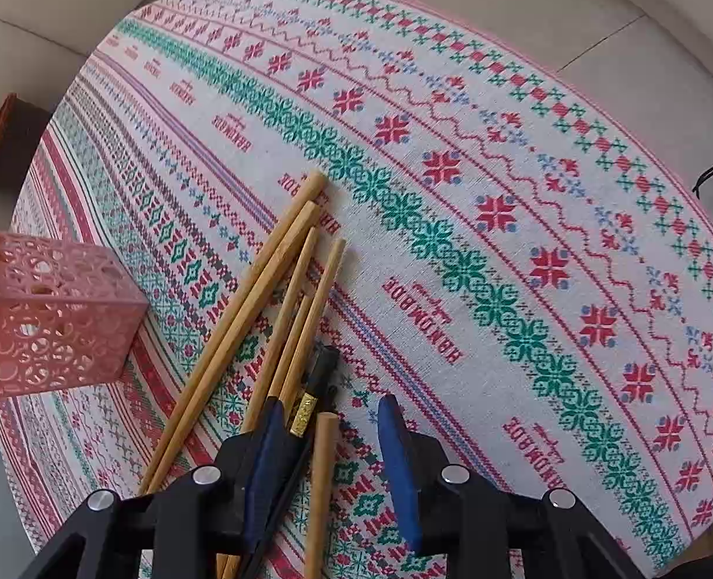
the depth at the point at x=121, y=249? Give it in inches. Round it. The camera is 8 in from the point at x=121, y=249.
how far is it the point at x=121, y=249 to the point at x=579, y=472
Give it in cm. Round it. Estimated: 28 cm.
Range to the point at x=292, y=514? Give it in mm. Maybe 143 mm.
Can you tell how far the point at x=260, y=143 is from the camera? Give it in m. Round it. 0.17 m.
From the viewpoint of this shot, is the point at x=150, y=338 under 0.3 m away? Yes
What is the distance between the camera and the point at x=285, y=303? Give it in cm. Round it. Somewhere near 15 cm.
